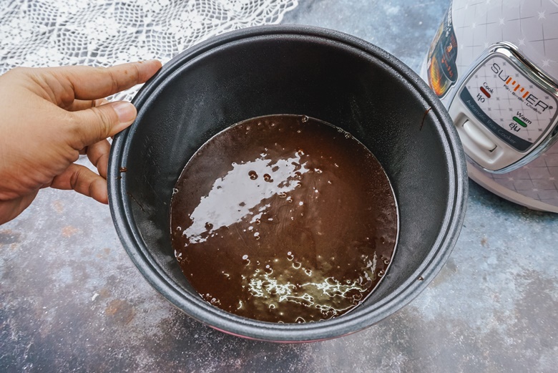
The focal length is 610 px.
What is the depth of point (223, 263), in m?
0.459
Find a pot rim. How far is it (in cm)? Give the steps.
Position in the image: (290, 328)
Endpoints: (113, 214), (465, 194)
Span in the image = √((465 − 113)² + (214 − 194)²) = 353 px
Physical span ≈ 21.9 cm
Distance from the camera = focal length × physical span ÷ span in the image = 610 × 21.9 ÷ 353 = 37.8 cm
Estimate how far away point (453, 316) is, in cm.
47.9
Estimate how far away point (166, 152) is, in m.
0.471
